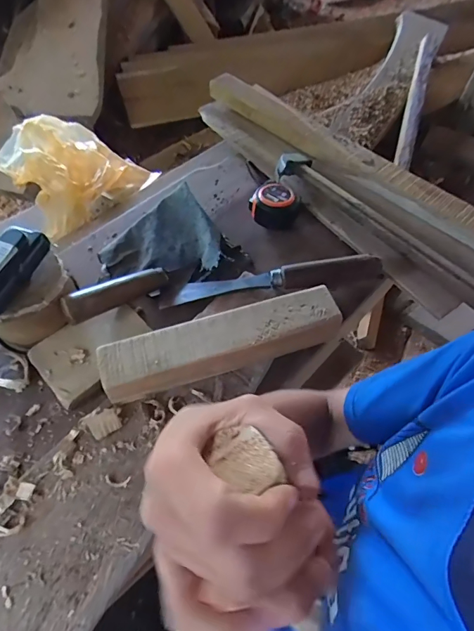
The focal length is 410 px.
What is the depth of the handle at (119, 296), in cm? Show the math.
Edges: (64, 312), (165, 272)
Actual size: about 12.6 cm
Size in the image = sqrt((165 - 64)^2 + (312 - 272)^2) = 109 px
Distance from the camera = focal length * actual size / size in the image = 410 * 12.6 / 109 = 47.4 cm
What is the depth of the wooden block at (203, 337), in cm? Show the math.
Edges: (101, 378), (338, 308)
Actual size: about 25.6 cm
Size in the image = sqrt((338 - 101)^2 + (378 - 308)^2) = 247 px
Distance from the camera = focal length * actual size / size in the image = 410 * 25.6 / 247 = 42.5 cm
